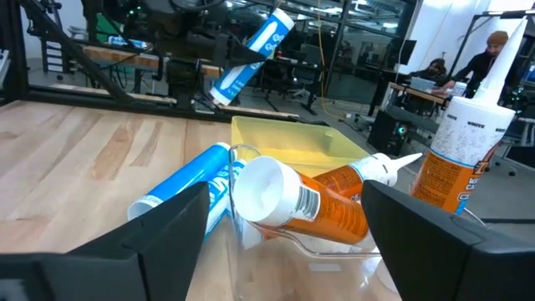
From the image, the width of the orange-and-white caulk tube located at [282, 200] is estimated at 4 cm.
When the orange label located at [338, 225] and the orange-and-white caulk tube located at [282, 200] are compared by distance to the camera, the closer is the orange-and-white caulk tube.
From the orange-and-white caulk tube located at [282, 200] to the orange label located at [338, 225] it is 7 cm.
